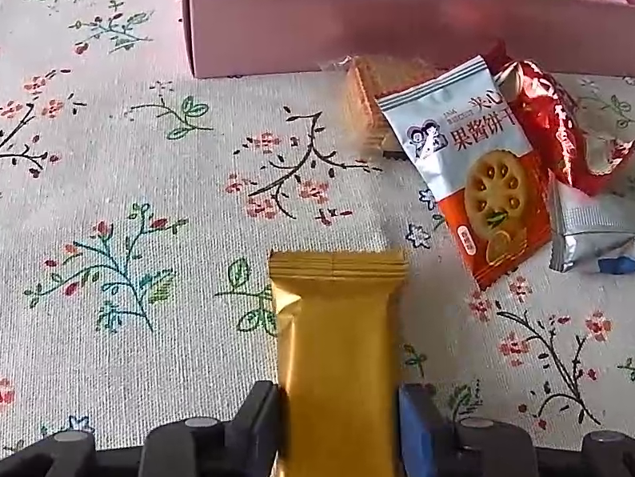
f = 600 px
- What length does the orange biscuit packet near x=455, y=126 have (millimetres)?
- 70 mm
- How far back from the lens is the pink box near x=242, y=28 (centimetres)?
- 20.9 cm
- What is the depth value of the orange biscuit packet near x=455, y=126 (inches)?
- 7.6 in
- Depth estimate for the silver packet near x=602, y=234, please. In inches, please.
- 7.7 in
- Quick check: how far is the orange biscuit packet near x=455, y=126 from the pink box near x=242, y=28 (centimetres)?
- 8.7 cm
